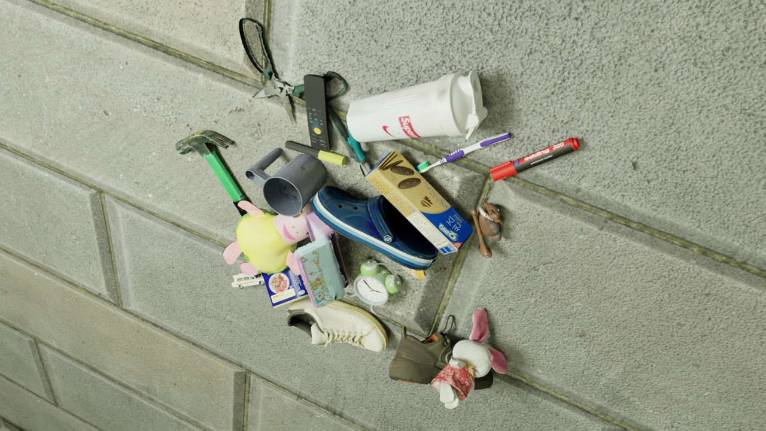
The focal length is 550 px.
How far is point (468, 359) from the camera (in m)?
1.020
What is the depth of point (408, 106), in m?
0.823
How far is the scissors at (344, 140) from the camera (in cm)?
97.8
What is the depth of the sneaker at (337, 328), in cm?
122.4
